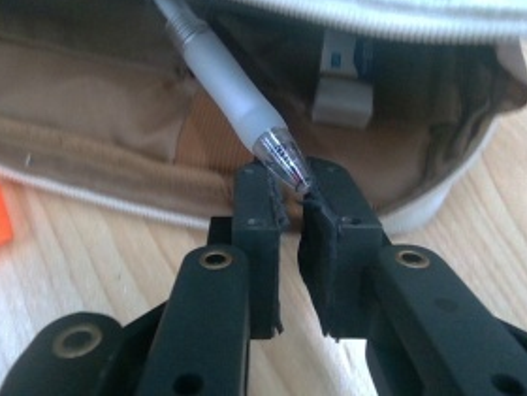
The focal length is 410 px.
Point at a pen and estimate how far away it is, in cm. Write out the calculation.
Location: (253, 117)
Edges: (216, 104), (247, 79)
Size in pixels = sqrt((247 - 216)^2 + (104 - 79)^2) = 40 px
Real size: about 1.0 cm
Distance = focal length * real size / size in pixels = 410 * 1.0 / 40 = 10.2 cm
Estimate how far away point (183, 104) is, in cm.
14.0
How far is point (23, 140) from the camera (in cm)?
13.6
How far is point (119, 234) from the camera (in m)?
0.128
